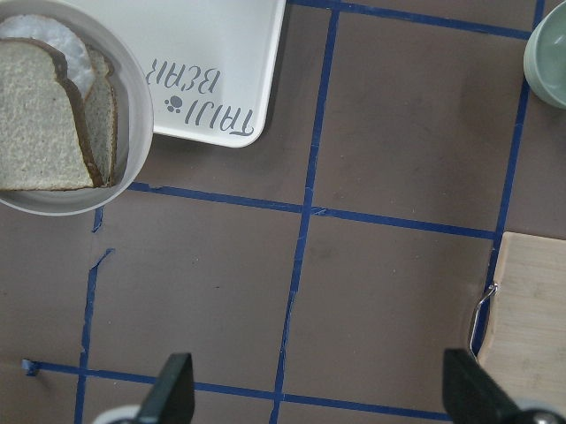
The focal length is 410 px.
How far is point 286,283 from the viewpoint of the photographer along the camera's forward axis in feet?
1.645

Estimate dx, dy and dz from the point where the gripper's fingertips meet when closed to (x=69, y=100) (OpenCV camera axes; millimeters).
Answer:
(-187, -149, 173)

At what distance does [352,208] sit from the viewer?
494mm

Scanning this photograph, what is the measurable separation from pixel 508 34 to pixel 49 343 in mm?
662

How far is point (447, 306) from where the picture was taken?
0.506m

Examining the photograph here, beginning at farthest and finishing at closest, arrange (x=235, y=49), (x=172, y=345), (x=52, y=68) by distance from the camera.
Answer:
(x=172, y=345), (x=235, y=49), (x=52, y=68)

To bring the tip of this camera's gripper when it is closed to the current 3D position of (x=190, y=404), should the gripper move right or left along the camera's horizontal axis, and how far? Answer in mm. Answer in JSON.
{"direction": "left", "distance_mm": 44}

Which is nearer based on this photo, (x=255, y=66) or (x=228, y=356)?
(x=255, y=66)

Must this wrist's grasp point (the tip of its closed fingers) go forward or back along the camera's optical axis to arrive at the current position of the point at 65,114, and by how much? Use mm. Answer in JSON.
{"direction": "forward", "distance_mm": 175}

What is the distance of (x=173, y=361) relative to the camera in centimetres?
13.8

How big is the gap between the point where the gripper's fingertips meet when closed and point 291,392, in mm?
392

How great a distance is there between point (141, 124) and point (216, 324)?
25.7cm

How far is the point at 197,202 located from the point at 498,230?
1.195ft

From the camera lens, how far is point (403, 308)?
1.660 feet

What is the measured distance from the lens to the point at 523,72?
1.580 feet

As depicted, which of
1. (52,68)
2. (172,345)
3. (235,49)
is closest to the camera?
(52,68)

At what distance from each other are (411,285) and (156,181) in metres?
0.333

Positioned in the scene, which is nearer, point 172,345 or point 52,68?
point 52,68

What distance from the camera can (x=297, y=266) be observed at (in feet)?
1.640

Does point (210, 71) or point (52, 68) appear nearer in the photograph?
point (52, 68)

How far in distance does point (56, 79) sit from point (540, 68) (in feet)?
1.633

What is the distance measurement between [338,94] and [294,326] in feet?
0.934

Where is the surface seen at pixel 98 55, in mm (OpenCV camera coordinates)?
(-163, -137, 358)

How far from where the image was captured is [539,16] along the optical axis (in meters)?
0.476

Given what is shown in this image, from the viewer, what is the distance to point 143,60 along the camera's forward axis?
18.68 inches

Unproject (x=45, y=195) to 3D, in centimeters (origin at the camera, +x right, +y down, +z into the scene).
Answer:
(-22.2, -1.5, 38.1)

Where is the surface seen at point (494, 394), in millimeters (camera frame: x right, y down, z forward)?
(58, 51, 114)
